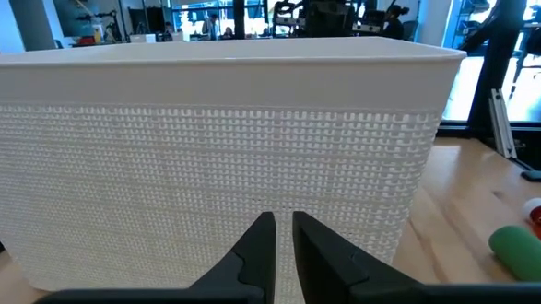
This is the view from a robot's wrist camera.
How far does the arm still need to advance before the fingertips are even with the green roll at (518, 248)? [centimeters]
15.0 centimeters
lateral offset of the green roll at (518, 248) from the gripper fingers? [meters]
0.250 meters to the right
